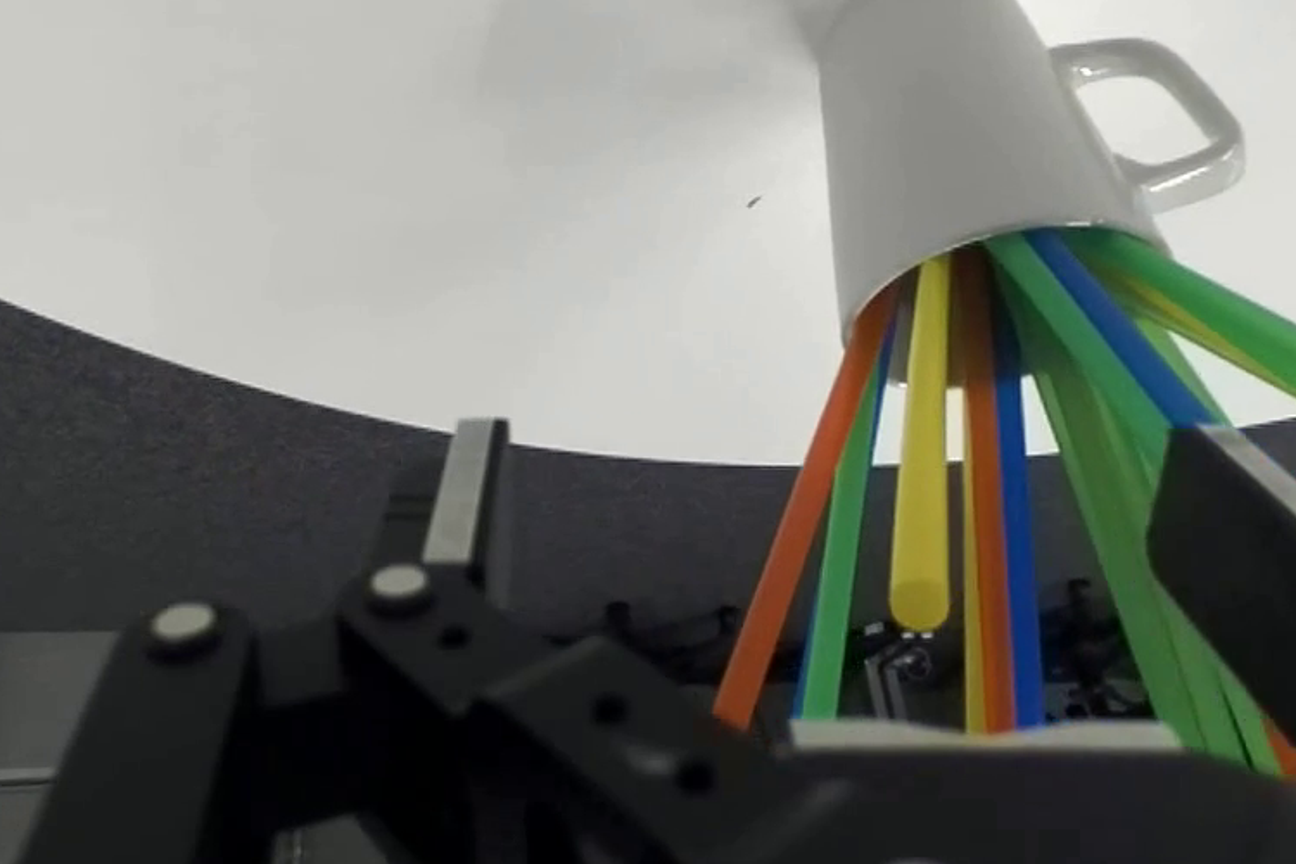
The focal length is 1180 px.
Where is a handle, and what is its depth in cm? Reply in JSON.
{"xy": [1182, 182], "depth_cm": 31.6}
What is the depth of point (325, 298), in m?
0.479
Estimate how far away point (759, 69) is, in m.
0.391
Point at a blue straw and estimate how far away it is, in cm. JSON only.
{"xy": [1004, 349], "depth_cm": 34.4}
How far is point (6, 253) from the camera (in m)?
0.435
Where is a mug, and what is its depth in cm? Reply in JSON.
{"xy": [966, 156], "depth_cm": 30.5}
